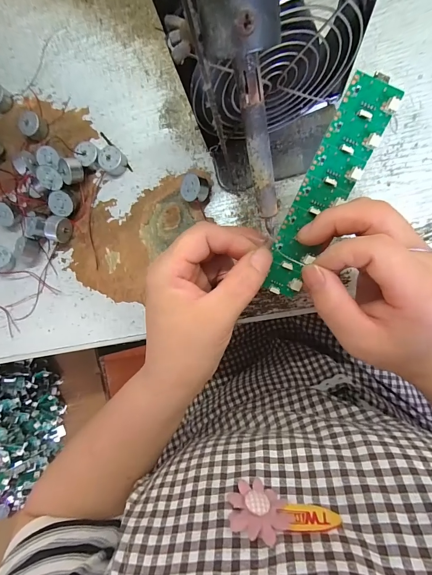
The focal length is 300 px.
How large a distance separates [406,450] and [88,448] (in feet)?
0.75

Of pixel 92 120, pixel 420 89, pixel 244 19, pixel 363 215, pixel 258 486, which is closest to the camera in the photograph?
pixel 244 19

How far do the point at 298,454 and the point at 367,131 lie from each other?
215 mm

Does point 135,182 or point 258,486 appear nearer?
point 258,486

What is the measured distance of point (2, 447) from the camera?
421 millimetres

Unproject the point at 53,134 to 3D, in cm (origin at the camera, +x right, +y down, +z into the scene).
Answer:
(-16.5, -15.6, 30.8)

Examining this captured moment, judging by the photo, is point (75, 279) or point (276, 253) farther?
point (75, 279)

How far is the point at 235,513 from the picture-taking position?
183 mm

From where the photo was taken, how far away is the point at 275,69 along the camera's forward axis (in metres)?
0.20

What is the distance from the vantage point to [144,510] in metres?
0.20

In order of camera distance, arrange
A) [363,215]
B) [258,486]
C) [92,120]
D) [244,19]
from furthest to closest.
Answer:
[92,120] → [258,486] → [363,215] → [244,19]

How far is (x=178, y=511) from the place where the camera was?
192mm

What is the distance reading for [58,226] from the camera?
28.2 cm

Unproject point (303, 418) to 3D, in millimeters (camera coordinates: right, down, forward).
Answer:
(73, 110, 254)

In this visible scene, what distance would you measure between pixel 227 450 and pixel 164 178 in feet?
0.79

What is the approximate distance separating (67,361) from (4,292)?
0.810 ft

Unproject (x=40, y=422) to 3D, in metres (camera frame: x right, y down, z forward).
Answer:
(-0.267, 0.206, 0.461)

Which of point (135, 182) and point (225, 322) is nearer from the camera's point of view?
point (225, 322)

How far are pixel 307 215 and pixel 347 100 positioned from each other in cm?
6.7

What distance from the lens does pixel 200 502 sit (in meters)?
0.19

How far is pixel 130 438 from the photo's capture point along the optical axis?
0.22m

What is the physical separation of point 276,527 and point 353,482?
0.190 ft

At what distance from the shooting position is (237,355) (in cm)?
47.5
